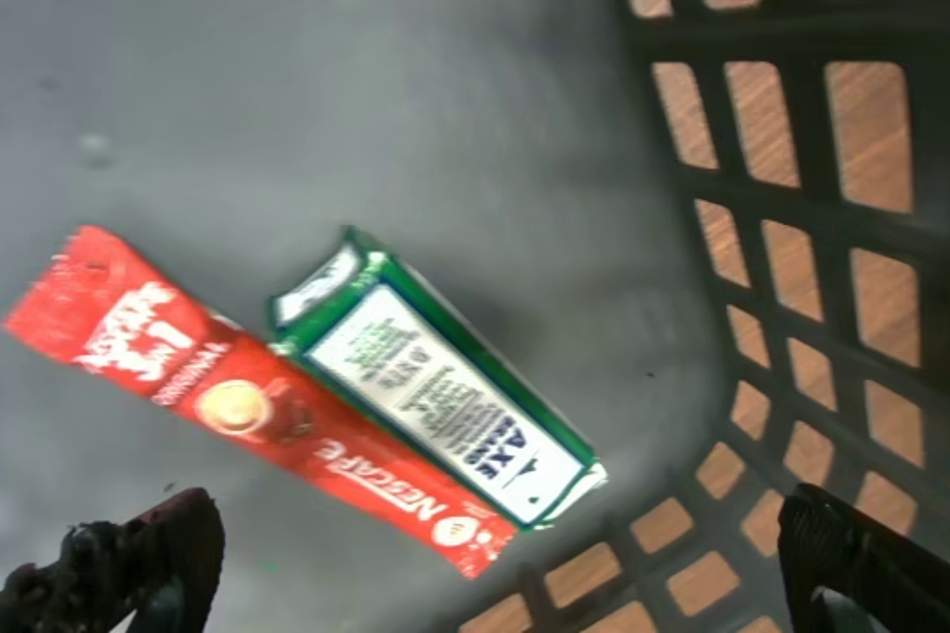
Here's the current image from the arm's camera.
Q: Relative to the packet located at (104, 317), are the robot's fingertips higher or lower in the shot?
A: lower
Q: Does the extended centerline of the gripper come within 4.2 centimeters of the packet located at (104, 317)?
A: no
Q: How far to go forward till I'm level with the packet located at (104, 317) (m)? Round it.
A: 0.05 meters
